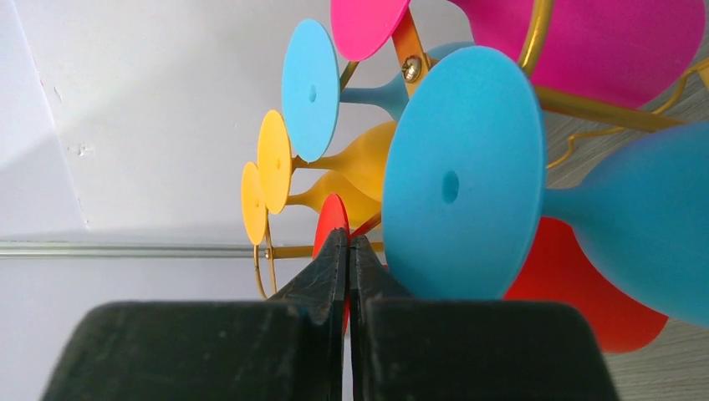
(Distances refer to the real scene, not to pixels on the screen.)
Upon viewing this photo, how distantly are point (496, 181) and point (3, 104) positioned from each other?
662 millimetres

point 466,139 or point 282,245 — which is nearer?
point 466,139

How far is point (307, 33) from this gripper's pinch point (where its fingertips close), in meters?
0.118

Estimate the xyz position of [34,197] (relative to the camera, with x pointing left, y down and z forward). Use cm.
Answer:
(59.6, -0.8, 66.2)

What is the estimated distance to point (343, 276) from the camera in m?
0.097

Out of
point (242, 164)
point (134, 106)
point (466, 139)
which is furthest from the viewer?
point (242, 164)

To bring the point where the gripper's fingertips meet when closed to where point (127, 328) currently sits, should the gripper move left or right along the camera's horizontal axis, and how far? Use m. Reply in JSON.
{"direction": "left", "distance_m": 0.018}

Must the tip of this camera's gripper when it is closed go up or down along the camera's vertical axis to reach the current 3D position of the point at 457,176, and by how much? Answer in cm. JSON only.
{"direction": "up", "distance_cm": 2.4}

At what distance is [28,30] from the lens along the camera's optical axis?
0.409 m

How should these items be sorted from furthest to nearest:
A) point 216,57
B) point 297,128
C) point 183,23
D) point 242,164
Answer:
point 242,164 → point 216,57 → point 183,23 → point 297,128

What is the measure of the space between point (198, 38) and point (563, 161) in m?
0.470

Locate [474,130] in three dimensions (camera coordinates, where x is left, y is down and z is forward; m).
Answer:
(-0.031, -0.018, 0.094)

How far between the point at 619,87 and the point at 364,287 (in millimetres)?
180

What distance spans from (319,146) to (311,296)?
0.123 metres

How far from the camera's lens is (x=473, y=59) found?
94mm

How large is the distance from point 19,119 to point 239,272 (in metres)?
0.574

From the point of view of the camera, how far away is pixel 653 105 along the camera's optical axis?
1.122 ft

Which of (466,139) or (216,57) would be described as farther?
(216,57)

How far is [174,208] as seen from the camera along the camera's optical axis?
77.1 centimetres

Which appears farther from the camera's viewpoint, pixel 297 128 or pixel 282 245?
pixel 282 245

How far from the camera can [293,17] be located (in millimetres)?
445

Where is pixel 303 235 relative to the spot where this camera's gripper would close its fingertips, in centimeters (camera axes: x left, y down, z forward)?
(14.4, 7.5, 84.3)

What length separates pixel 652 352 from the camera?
0.332 meters

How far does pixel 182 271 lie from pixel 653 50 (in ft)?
3.173

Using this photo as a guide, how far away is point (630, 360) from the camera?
13.70 inches

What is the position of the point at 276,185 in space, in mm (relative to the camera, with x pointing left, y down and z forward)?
(59, -12, 264)

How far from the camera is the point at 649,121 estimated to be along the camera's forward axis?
18.4cm
